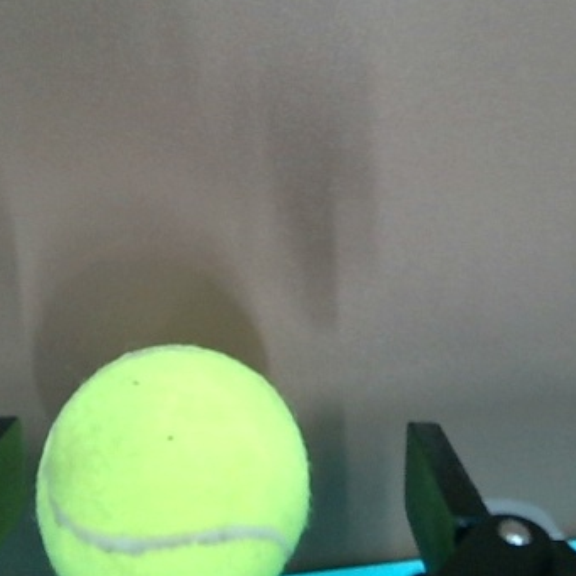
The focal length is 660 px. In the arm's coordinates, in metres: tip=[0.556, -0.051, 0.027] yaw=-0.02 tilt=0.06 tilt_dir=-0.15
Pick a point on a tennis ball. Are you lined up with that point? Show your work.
Tennis ball: pixel (173, 475)
Going straight down, the gripper lands at: (219, 438)
Gap right in the picture: about -0.010 m
Gap up in the picture: about 0.003 m
Picture right, in the arm's axes = (cos(yaw), sin(yaw)) = (cos(-0.02), sin(-0.02)) = (1.000, -0.020)
Picture up, in the arm's axes = (-sin(yaw), cos(yaw)) = (0.020, 1.000)
Move = gap right * picture right + gap up * picture up = -0.010 * (1.000, -0.020) + 0.003 * (0.020, 1.000) = (-0.010, 0.003) m
Target = tip + move = (0.556, -0.051) + (-0.010, 0.003) = (0.546, -0.048) m
Distance to move = sqrt((-0.010)^2 + 0.003^2) = 0.010 m
Lined up (within 0.02 m)? 0.010 < 0.02, so yes
